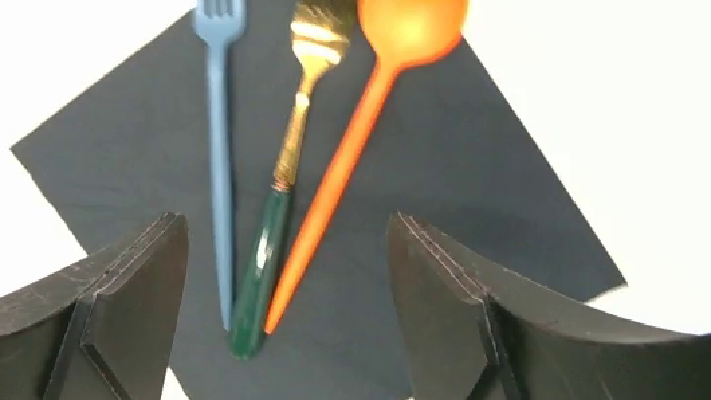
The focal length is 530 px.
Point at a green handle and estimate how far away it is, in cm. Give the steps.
Location: (258, 283)
Edge pixels: (241, 357), (278, 188)
Apparent span = sqrt((278 - 241)**2 + (357 - 188)**2) = 173 px
Actual span ~ 8.3 cm
Distance = focal length * actual span / apparent span = 530 * 8.3 / 173 = 25.4 cm
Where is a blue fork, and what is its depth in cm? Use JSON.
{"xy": [219, 19], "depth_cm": 23.0}
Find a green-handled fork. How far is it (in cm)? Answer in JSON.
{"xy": [323, 19], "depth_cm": 21.9}
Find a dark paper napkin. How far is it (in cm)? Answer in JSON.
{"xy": [121, 159], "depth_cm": 25.0}
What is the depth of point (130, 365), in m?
0.102
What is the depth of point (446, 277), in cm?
9.6
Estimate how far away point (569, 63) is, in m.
0.208
